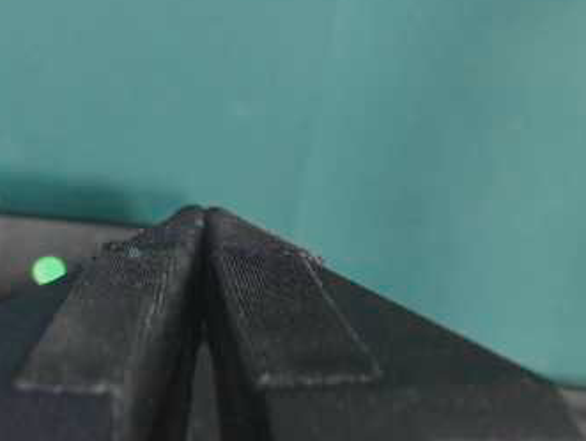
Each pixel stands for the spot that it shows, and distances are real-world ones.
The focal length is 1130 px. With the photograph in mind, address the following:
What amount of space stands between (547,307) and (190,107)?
0.164 meters

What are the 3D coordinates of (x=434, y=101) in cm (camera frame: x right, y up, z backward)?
(5.2, 4.4, -42.4)

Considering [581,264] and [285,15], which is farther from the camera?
[581,264]

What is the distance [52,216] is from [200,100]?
0.070 meters

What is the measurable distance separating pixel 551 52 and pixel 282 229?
0.391 ft

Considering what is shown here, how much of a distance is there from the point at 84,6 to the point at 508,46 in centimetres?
15.6

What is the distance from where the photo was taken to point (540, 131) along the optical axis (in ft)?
1.424

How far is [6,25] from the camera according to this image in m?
0.390

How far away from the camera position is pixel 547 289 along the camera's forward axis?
0.454 meters

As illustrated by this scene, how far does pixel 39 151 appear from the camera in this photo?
0.406m

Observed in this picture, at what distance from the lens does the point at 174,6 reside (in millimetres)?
398

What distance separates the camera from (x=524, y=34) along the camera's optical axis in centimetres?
42.2

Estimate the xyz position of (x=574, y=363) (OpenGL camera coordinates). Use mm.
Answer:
(113, -58, -466)

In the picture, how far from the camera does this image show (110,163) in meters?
0.411

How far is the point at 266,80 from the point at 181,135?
1.46 inches

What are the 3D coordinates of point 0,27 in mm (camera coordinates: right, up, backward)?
(-103, 68, -390)

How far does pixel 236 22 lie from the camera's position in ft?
1.322

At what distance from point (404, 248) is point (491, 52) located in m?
0.081

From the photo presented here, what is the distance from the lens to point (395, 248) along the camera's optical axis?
0.439 metres
